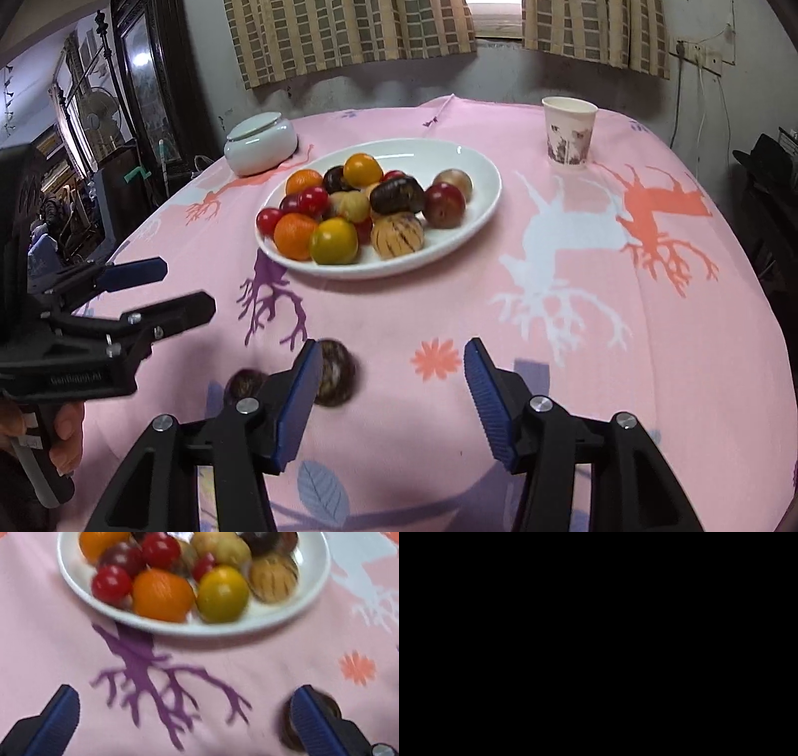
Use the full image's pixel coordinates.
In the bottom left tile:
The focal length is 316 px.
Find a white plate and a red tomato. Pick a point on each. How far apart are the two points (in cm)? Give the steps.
White plate: at (236, 631), depth ≈ 19.9 cm
Red tomato: at (111, 584), depth ≈ 21.1 cm
Offset across the image ≈ 8.8 cm
Depth offset = 21.1 − 19.9 = 1.2 cm
Total distance = √(offset across the image² + depth offset²) = √(8.8² + 1.2²) = 8.9 cm
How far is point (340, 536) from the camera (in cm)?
34.1
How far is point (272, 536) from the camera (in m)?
0.237
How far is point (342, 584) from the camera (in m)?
0.287
